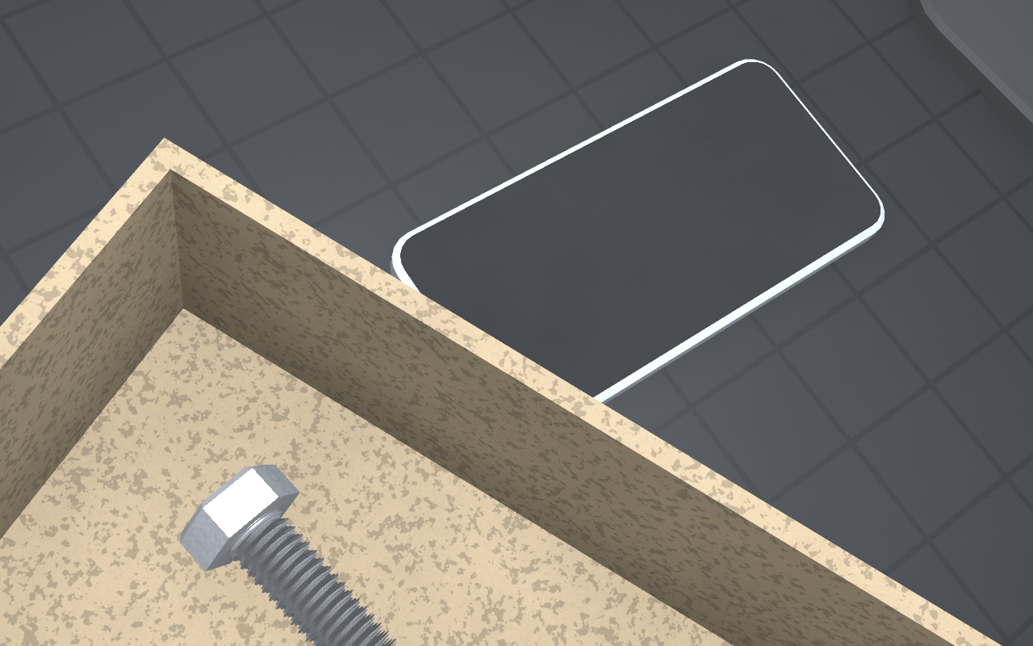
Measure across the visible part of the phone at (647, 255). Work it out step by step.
Real size: about 6.8 cm
Endpoints: (578, 144), (701, 343)
Apparent size = sqrt((701 - 578)^2 + (343 - 144)^2) = 234 px
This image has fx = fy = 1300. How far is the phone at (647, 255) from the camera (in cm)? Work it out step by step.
Distance = focal length * real size / apparent size = 1300 * 6.8 / 234 = 37.8 cm
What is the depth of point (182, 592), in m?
0.311
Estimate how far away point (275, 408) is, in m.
0.333
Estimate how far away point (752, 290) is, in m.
0.369
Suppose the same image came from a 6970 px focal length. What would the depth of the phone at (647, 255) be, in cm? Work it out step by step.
Distance = focal length * real size / apparent size = 6970 * 6.8 / 234 = 202.5 cm
